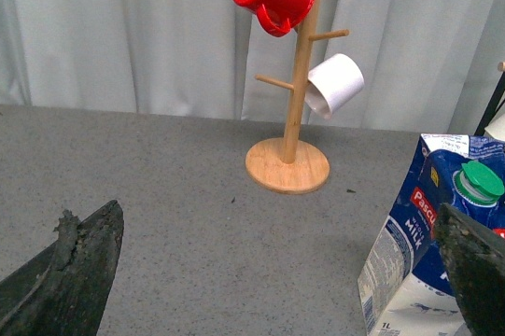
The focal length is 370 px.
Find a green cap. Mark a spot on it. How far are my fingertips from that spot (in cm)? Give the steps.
Where the fingertips would meet: pixel (274, 224), depth ≈ 10.2 cm
Green cap: pixel (479, 183), depth ≈ 25.5 cm
Ahead = object depth − fingertip depth = 25.5 − 10.2 = 15.3 cm
Right of the fingertips ≈ 15.6 cm
Down from the fingertips ≈ 0.4 cm
Straight-line distance = √(ahead² + right² + down²) = √(15.3² + 15.6² + 0.4²) = 21.9 cm
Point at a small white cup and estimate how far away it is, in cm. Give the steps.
Location: (336, 80)
Edges: (308, 105), (355, 62)
Apparent span = √((355 − 308)² + (105 − 62)²) = 64 px
Real span ≈ 9.5 cm
Depth = focal length × real span ÷ apparent span = 370 × 9.5 ÷ 64 = 54.9 cm
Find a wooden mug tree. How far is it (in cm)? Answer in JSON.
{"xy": [286, 164], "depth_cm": 57.6}
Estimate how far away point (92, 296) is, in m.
0.084
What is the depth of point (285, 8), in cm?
40.2
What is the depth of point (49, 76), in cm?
67.5
